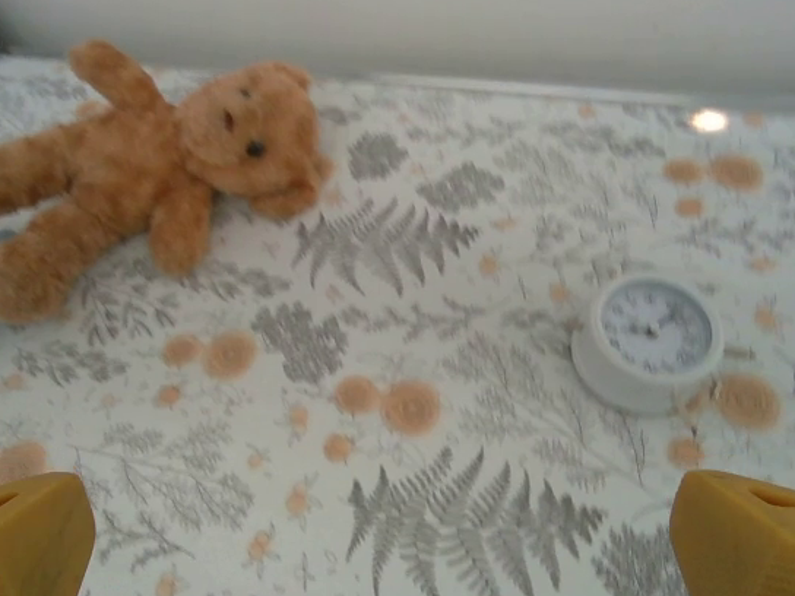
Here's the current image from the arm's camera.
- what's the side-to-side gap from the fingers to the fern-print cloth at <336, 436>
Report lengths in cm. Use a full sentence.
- The lateral move that lines the hand up with the fern-print cloth at <336, 436> is 2.9 centimetres left.
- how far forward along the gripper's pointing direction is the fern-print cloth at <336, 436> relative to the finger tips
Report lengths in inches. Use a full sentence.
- Along the tool axis, the fern-print cloth at <336, 436> sits beyond the tool tip by 9.6 inches.
